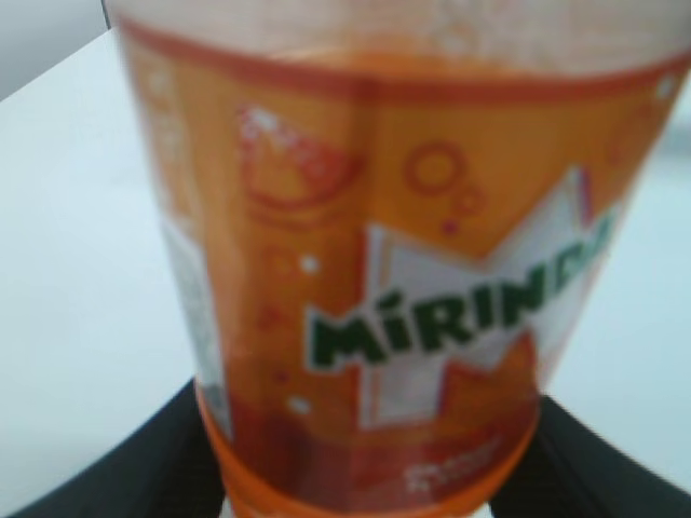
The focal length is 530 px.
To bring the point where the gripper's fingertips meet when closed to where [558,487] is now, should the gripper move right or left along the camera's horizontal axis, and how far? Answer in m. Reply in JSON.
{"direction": "right", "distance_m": 0.028}

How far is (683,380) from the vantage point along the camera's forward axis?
214 millimetres

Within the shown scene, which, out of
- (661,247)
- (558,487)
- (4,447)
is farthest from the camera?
(661,247)

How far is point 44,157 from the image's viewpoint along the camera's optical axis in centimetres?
33.4

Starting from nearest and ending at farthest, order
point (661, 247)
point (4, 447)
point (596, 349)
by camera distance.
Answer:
point (4, 447), point (596, 349), point (661, 247)

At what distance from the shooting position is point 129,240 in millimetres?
265

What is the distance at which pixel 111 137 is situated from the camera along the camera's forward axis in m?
0.357

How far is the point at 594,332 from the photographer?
0.236 m

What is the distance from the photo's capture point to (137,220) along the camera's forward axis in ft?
0.917

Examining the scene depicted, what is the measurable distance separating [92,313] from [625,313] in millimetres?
234

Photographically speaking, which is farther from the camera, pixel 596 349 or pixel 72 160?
pixel 72 160

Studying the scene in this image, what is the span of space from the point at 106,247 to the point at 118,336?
6.6cm

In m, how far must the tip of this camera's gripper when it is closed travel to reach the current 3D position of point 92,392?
0.114

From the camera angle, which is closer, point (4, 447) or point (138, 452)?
point (138, 452)

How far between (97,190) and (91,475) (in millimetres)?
258

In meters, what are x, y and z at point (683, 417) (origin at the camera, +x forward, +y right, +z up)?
(0.199, 0.126, -0.065)

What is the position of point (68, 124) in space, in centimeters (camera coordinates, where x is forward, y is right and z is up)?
(37.0, -19.1, 8.1)

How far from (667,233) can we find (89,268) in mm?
297

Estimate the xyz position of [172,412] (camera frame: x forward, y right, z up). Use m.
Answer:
(0.093, -0.030, -0.030)

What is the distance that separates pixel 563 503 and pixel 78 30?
66.6 cm

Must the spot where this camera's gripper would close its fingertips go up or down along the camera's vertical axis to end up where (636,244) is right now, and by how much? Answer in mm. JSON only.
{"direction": "up", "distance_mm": 34}

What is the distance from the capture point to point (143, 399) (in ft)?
0.608

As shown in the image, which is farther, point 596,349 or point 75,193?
point 75,193

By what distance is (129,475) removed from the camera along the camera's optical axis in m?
0.075

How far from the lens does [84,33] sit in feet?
1.961

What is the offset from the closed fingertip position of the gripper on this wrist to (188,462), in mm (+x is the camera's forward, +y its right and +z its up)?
(-34, -28, 0)
